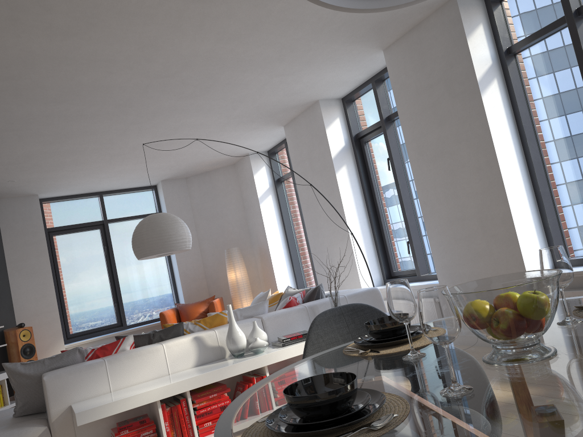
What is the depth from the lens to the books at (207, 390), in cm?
360.8
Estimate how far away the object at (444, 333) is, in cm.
107.1
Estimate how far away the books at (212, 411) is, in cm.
361.1
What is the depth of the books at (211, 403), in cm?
360.1
